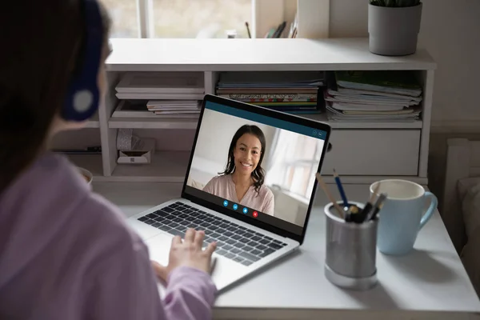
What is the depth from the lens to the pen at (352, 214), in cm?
118.7
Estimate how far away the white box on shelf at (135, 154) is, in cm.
174.7
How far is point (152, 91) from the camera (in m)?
1.652
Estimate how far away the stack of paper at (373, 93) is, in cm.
159.7
